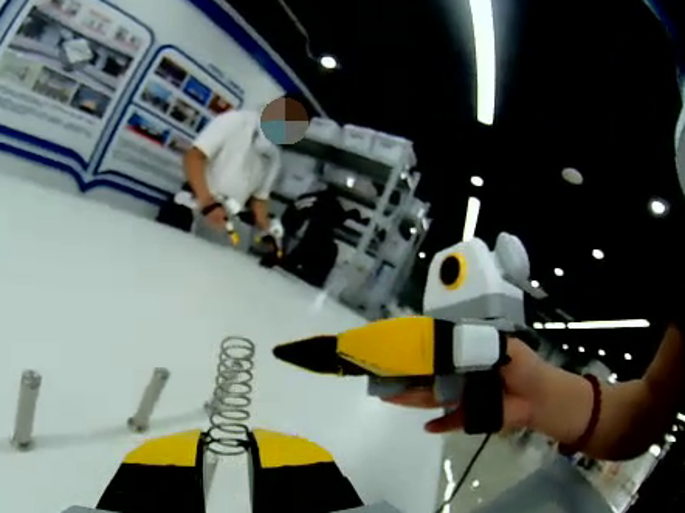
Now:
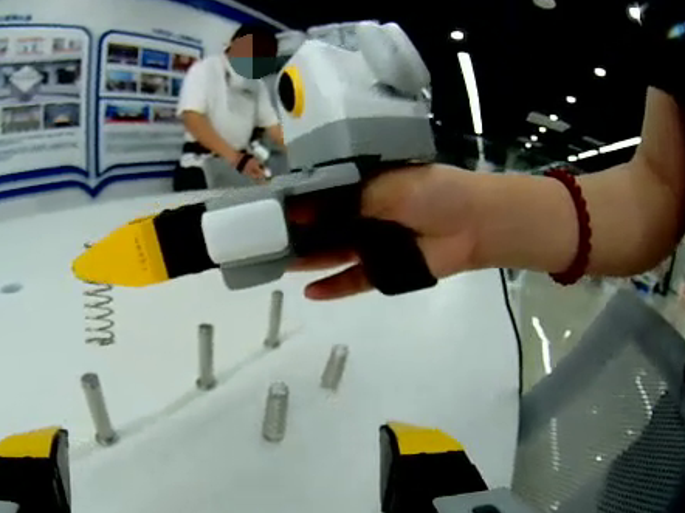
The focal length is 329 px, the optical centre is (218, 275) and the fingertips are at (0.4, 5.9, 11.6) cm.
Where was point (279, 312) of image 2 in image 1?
[233, 383]
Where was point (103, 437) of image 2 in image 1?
[17, 440]
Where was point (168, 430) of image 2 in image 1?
[86, 455]
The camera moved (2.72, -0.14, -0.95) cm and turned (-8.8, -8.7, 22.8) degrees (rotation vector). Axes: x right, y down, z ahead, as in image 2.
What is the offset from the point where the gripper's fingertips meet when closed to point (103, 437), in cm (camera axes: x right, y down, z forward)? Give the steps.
Same point in image 1: (17, 440)
Lens distortion: too large to triangulate
Estimated depth ≈ 19.8 cm
Right of the camera ≈ -8.0 cm
Down from the camera ≈ 11.2 cm
From the fingertips = (right, down, depth) − fingertips = (-8.0, 11.2, 19.8) − (0.4, 5.9, 11.6) = (-8.4, 5.3, 8.2) cm
Between the fingers? no
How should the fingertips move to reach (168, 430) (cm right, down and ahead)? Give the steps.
Same point in image 1: (86, 455)
Lens distortion: noticeable, but triangulation still works here
With the camera's turn undone = (86, 455) rotated by (8.8, 8.7, -22.8) degrees = (208, 414)
Parallax in x = 208 − 168 = 40 px
Pixels from centre = 208 − 218 = -10 px
Depth = (focal length × move right − pixels from centre × move ahead) ÷ parallax = (329 × 2.72 − (-10) × (-0.95)) ÷ 40 = (894.88 − 9.5) ÷ 40 = 885.38 ÷ 40 = 22.1 cm
Right of the camera ≈ -3.7 cm
Down from the camera ≈ 11.3 cm
From the fingertips = (right, down, depth) − fingertips = (-3.7, 11.3, 22.1) − (0.4, 5.9, 11.6) = (-4.1, 5.4, 10.5) cm
Between the fingers? no
